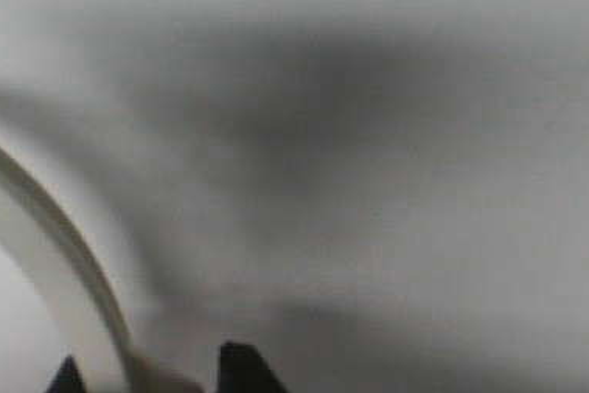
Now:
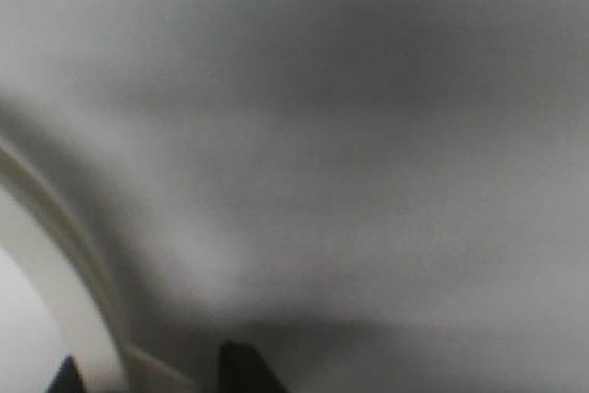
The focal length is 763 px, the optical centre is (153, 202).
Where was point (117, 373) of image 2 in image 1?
moved
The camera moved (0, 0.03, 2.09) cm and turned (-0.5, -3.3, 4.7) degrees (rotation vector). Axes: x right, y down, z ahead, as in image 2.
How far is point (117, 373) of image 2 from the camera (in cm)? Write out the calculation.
Same point in image 1: it moved, so can't triangulate
Estimated depth ~ 10.2 cm
